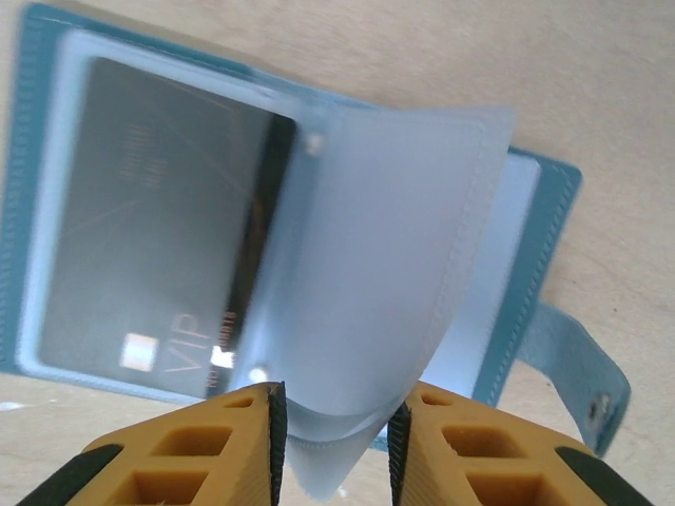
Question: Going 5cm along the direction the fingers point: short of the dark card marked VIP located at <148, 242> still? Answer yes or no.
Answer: No.

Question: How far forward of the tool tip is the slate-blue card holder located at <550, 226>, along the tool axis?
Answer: 4.5cm.

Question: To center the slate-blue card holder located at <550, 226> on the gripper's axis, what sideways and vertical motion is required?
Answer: Right: 6.3cm, up: 2.4cm.

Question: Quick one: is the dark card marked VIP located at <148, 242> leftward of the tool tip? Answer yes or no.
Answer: Yes.

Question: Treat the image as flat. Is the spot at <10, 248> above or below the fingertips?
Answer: Above.

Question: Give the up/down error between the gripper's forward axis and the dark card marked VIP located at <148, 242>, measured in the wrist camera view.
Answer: Up: 2.4cm.

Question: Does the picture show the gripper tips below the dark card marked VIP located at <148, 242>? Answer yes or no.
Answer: Yes.

